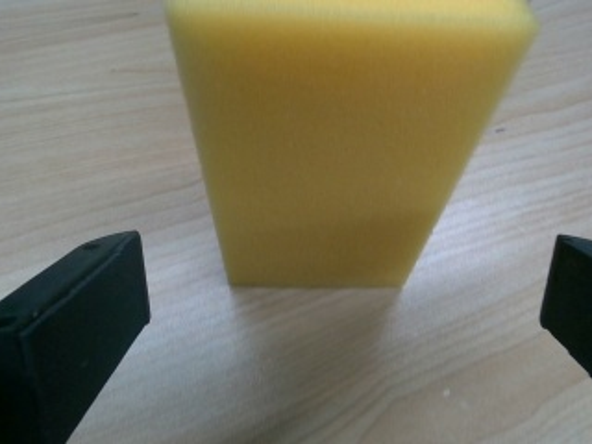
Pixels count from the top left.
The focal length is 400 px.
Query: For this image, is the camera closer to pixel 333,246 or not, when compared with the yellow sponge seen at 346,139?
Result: no
